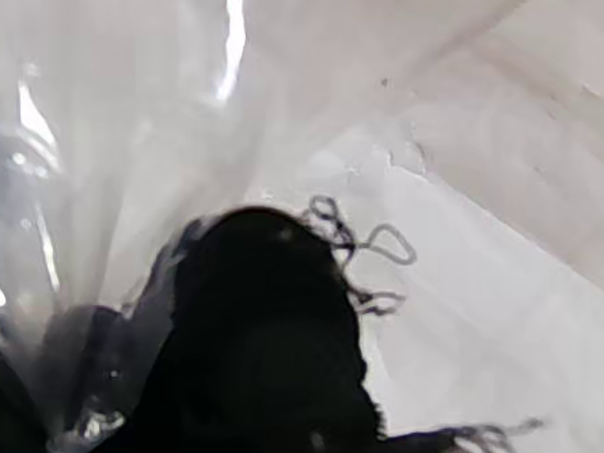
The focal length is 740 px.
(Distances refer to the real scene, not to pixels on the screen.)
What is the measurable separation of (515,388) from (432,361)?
0.045m

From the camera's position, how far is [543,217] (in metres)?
0.414

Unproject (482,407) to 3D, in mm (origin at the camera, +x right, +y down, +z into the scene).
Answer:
(99, 103, 434)

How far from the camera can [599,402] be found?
0.415 metres

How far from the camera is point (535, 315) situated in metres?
0.420

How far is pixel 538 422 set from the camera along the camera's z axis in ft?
1.398

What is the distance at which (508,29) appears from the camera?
1.432 feet

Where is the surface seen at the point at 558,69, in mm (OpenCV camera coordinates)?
(125, -77, 407)

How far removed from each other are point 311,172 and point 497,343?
5.75 inches

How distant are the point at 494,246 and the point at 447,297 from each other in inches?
1.50

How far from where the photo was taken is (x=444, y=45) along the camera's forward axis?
0.456m

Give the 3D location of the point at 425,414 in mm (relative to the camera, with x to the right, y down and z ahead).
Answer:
(70, 111, 445)

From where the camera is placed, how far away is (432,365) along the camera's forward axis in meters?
0.440

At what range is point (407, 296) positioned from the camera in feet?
1.442

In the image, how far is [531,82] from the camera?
41.1 cm
